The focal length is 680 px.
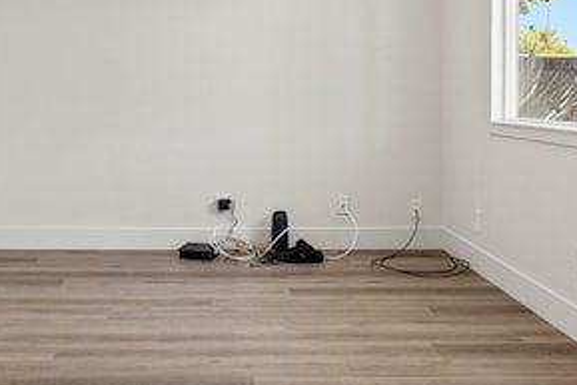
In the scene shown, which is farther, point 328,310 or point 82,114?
point 82,114

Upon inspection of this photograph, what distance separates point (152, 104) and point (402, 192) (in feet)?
5.73

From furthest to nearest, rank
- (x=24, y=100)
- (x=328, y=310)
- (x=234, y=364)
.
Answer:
(x=24, y=100)
(x=328, y=310)
(x=234, y=364)

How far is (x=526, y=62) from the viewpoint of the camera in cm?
365

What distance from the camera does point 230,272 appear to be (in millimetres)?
4030

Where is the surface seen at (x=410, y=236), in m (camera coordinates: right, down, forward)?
(0.78, 0.27, 4.63)

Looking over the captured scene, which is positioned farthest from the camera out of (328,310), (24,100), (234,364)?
(24,100)

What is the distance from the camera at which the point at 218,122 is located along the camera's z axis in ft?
14.5

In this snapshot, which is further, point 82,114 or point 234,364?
point 82,114

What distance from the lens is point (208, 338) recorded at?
2953 mm

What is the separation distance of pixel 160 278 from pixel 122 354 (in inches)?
44.4

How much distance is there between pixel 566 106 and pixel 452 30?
125 cm

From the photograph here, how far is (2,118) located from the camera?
4.24 meters

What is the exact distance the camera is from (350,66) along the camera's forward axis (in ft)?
14.6

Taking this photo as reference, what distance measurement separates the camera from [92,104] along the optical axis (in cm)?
430

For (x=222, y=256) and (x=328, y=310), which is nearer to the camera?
(x=328, y=310)

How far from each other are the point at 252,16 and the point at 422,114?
1.29 m

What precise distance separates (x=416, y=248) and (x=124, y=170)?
1.98 m

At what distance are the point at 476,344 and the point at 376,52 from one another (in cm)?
214

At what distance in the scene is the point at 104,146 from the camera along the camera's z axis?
14.3 feet

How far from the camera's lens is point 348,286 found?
12.4 feet

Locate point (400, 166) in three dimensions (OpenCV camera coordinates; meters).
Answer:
(0.73, -0.18, 4.59)

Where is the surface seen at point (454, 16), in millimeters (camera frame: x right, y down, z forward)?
(1036, -1114, 4293)
